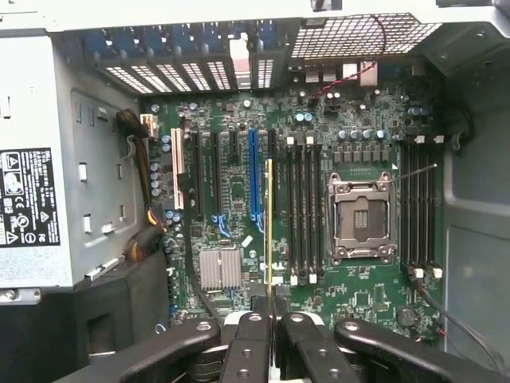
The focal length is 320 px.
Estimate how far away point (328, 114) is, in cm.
33.9
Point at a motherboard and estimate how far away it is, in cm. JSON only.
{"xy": [314, 201], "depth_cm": 34.4}
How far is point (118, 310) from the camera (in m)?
0.231
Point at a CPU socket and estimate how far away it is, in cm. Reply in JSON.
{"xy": [362, 215], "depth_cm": 34.4}
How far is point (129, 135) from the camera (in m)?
0.301
